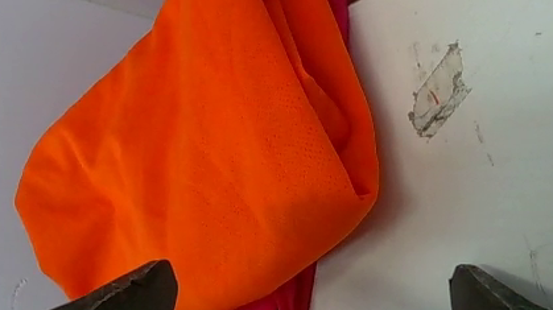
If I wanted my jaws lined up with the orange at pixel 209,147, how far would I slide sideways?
4.3 cm left

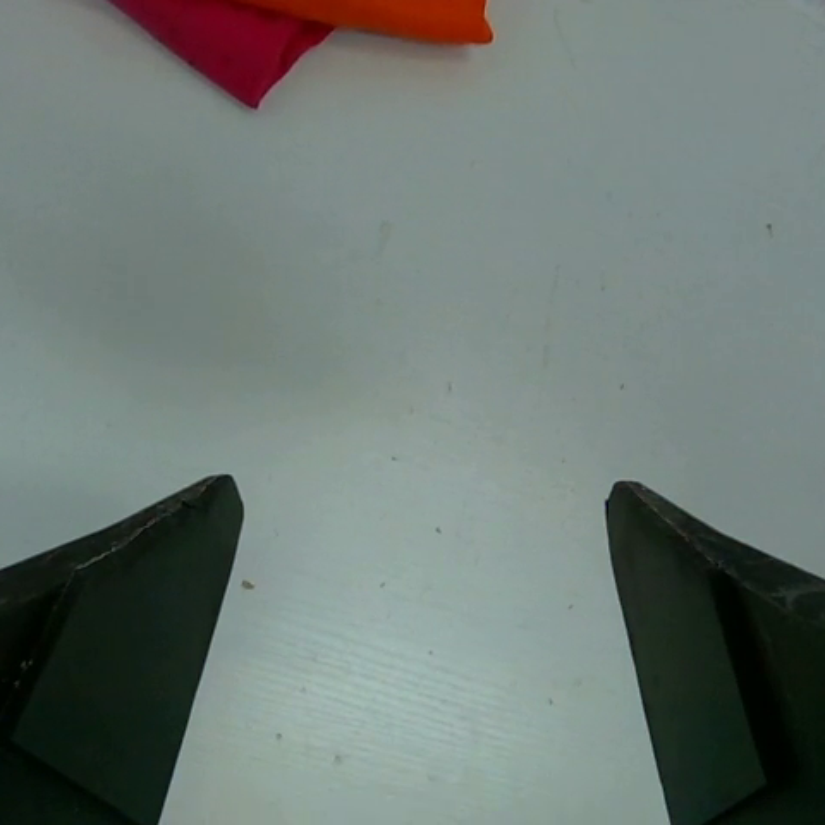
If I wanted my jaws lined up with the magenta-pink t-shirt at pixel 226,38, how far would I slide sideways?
10.9 cm left

